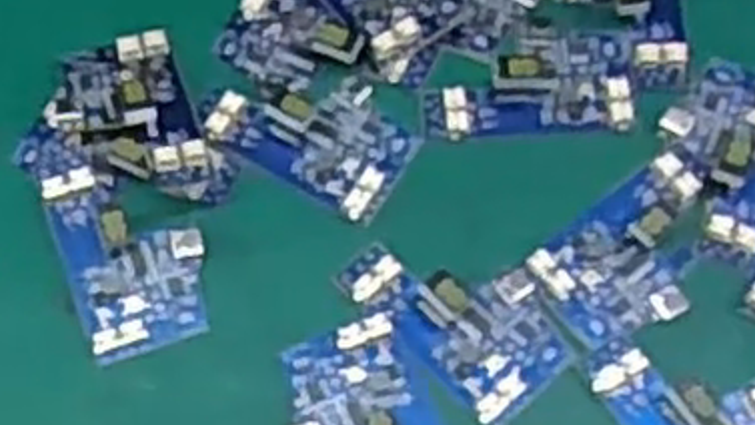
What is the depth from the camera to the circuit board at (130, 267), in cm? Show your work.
Edges: (85, 165), (145, 354)
Physical size across the line of sight ≈ 5.4 cm
Apparent size = √((145 - 85)² + (354 - 165)²) = 198 px
Focal length ≈ 1430 px
Depth = focal length · physical size / apparent size = 1430 · 5.4 / 198 = 39.0 cm
